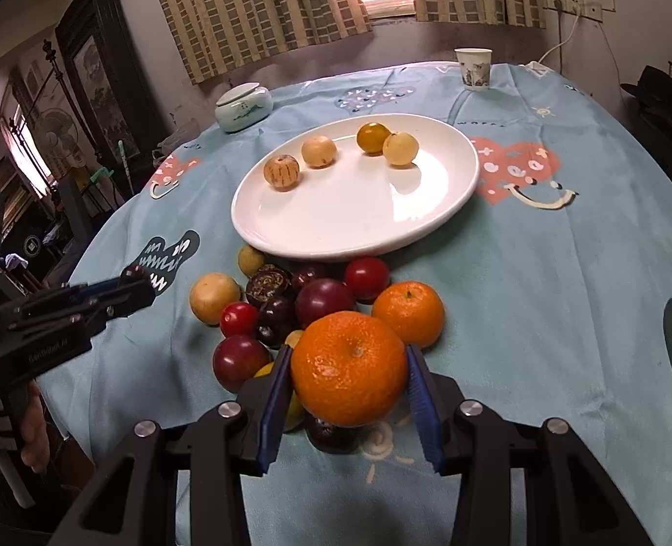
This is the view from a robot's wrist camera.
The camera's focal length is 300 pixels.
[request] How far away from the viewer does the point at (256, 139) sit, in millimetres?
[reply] That's 507 mm.
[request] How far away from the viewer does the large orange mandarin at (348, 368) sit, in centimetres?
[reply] Looks like 10 cm.
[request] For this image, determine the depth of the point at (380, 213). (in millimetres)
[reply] Around 268 mm.
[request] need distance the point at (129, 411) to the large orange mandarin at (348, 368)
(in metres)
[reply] ~0.23 m
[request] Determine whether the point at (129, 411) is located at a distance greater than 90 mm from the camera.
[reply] yes
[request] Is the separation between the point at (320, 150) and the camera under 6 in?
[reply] no
